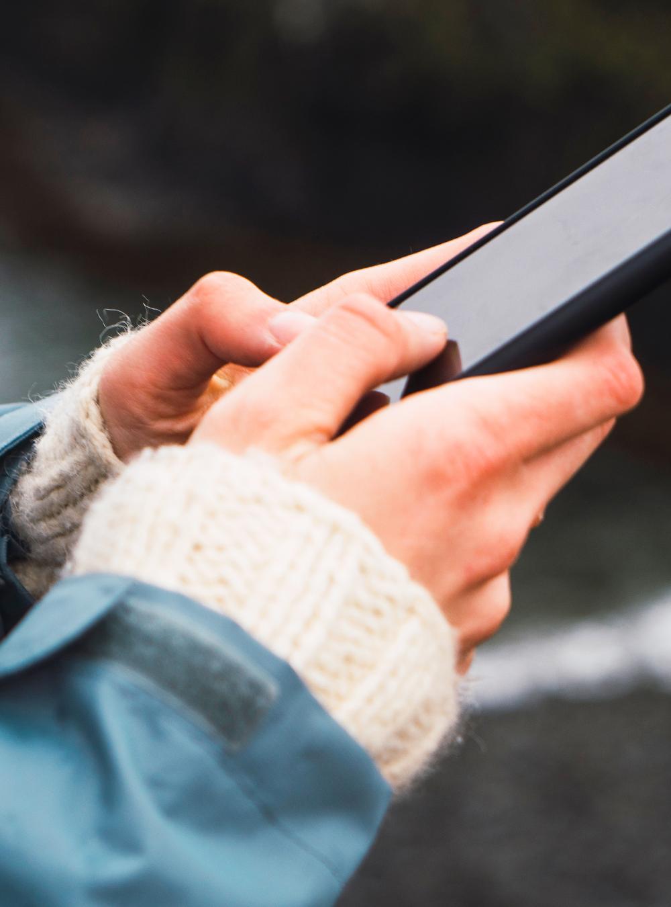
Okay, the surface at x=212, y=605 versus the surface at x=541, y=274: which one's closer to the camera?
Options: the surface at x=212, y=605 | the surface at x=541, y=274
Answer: the surface at x=212, y=605
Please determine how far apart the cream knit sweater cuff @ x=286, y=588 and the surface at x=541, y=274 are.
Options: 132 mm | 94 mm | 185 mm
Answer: 132 mm
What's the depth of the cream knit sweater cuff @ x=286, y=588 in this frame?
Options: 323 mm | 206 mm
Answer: 323 mm
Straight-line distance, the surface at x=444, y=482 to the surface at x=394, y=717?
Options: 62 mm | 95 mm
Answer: 62 mm
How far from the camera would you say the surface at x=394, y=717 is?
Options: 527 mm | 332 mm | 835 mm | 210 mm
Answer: 332 mm
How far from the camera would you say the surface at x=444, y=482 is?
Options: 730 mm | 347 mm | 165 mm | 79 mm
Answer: 347 mm
